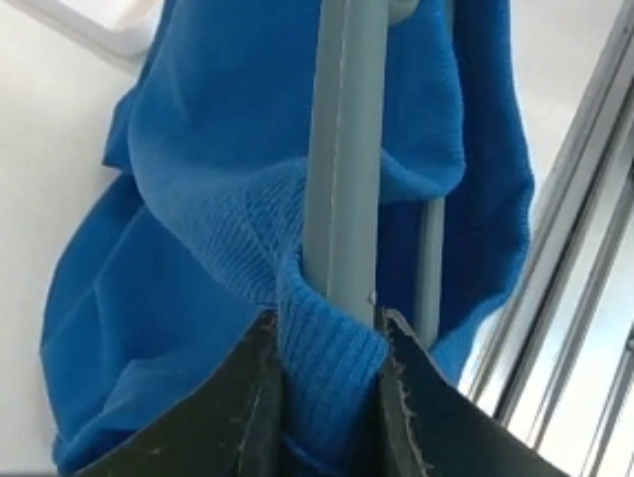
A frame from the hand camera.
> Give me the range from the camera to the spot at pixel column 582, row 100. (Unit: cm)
~49 centimetres
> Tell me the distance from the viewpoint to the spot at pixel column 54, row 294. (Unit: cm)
~40 centimetres
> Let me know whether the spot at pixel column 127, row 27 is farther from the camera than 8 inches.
yes
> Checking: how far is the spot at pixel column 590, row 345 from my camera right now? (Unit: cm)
~44 centimetres
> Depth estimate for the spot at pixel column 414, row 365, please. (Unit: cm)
~11 centimetres
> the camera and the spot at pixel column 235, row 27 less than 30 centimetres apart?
yes
